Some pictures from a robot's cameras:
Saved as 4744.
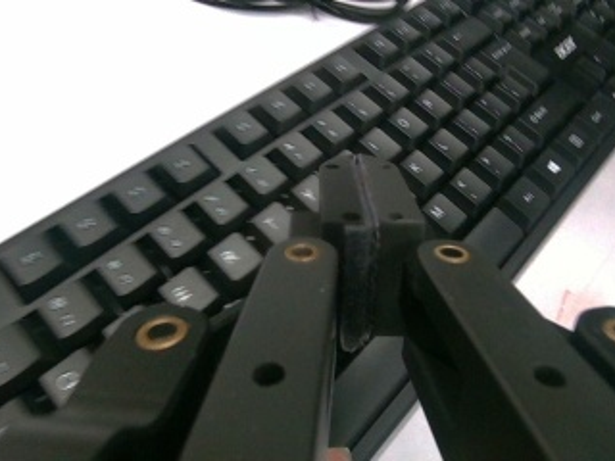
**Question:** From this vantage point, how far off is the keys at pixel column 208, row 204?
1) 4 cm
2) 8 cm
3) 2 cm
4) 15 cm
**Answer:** 4

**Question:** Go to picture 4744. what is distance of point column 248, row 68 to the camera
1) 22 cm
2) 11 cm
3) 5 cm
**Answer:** 1

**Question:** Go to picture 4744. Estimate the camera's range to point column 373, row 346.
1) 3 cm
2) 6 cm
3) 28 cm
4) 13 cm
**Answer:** 4

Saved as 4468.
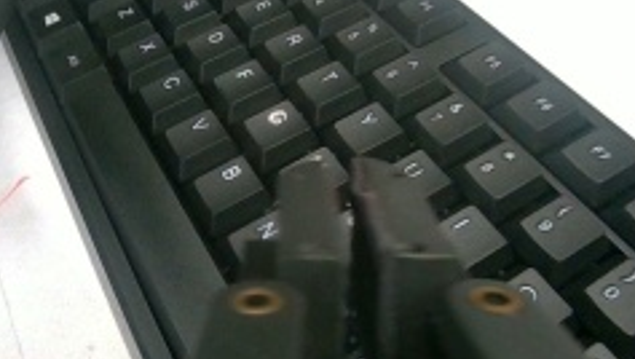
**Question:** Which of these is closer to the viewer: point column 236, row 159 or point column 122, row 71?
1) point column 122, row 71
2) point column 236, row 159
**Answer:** 2

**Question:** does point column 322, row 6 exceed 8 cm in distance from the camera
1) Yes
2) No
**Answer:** 1

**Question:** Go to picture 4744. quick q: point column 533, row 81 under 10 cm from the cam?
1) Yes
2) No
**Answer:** 2

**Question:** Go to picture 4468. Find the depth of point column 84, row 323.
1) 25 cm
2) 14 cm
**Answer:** 2

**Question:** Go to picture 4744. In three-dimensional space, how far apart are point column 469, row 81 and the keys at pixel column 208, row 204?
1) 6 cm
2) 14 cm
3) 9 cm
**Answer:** 2

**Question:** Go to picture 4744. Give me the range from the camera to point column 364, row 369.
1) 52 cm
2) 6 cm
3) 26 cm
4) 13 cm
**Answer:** 4

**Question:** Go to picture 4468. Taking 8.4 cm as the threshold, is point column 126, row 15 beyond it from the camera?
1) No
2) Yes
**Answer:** 2

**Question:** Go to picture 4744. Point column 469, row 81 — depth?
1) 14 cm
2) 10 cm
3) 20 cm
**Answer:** 3

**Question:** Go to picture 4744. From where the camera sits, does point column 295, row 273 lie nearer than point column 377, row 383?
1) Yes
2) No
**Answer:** 1

